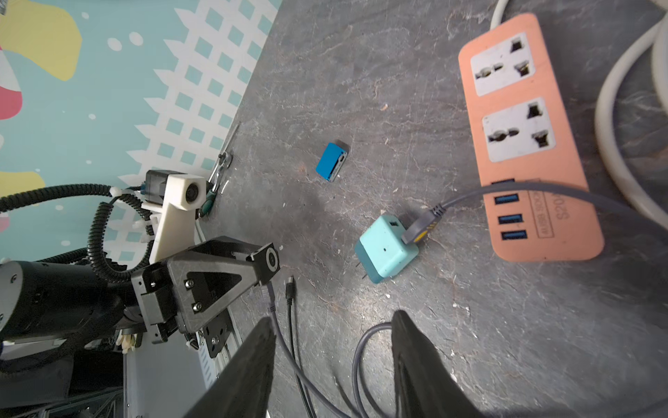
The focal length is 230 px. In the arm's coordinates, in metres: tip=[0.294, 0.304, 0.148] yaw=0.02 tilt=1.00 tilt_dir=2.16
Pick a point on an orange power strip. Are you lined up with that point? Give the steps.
Orange power strip: at (543, 227)
Spot straight below the gripper: (436, 312)
Error right in the image ≈ 0.078 m
Error up in the image ≈ 0.049 m
Image right, in the arm's axes = (cos(yaw), sin(yaw)) = (cos(0.02), sin(0.02)) = (1.000, 0.020)
Image up, in the arm's axes = (-sin(yaw), cos(yaw)) = (-0.020, 1.000)
Move = error right × image right + error up × image up = 0.078 × (1.000, 0.020) + 0.049 × (-0.020, 1.000) = (0.077, 0.051) m
Goal = tip + move = (0.294, 0.304) + (0.077, 0.051) = (0.371, 0.355) m
Length of the move = √(0.077² + 0.051²) = 0.092 m
Lined up (within 0.02 m)? 0.092 ≥ 0.02, so no
